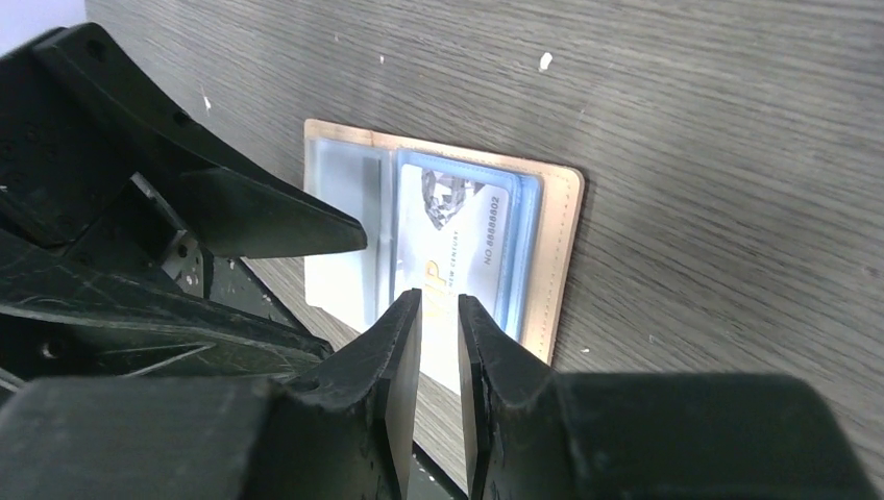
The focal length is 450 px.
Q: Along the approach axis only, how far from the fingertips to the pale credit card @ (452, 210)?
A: 41 mm.
